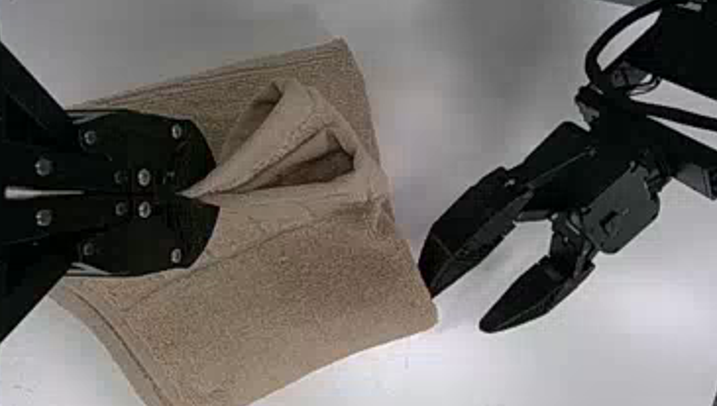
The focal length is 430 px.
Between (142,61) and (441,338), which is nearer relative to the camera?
(142,61)

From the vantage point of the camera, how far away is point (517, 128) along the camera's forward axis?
34.7 centimetres

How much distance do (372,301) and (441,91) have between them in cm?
15.9

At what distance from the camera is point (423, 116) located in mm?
310

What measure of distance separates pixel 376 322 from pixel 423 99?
159mm

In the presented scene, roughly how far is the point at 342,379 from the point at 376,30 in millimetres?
264

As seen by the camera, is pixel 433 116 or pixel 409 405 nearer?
pixel 433 116

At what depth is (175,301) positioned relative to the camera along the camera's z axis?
245mm

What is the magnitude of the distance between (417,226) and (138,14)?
230 millimetres

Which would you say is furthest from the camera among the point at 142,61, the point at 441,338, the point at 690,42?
the point at 441,338

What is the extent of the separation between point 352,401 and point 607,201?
24.6 centimetres

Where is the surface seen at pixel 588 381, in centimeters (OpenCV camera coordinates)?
(25.8, 20.1, 48.0)

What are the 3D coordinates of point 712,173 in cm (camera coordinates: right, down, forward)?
(19.4, -1.6, 23.0)

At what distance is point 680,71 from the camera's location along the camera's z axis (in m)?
0.27

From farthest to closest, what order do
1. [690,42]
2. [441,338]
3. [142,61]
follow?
[441,338] → [690,42] → [142,61]

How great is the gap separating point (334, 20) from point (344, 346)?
0.679 ft

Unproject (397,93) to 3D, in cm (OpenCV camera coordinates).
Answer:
(2.8, -7.7, 29.7)

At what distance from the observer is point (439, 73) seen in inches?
12.05

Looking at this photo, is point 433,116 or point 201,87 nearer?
point 201,87

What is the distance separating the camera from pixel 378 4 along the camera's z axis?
0.905 feet

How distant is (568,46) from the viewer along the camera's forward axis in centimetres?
34.8

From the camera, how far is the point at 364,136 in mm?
283

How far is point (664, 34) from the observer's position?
274 mm
